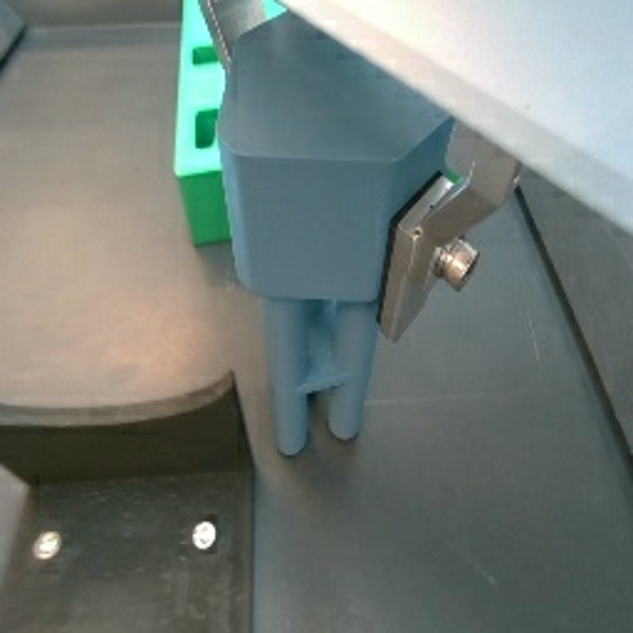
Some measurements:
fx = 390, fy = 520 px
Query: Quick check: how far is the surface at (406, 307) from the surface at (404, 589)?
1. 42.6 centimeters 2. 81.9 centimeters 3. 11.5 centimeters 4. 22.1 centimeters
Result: 3
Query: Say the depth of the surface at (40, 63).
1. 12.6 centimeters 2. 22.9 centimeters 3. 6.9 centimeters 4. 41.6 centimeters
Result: 4
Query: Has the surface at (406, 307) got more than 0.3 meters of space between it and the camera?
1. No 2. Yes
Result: 1
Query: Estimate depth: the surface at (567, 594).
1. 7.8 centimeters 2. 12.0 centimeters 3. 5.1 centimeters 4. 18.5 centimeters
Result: 4
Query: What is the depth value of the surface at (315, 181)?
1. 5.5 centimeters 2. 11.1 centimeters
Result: 2
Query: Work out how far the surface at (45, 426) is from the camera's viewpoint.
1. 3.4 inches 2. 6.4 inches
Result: 2
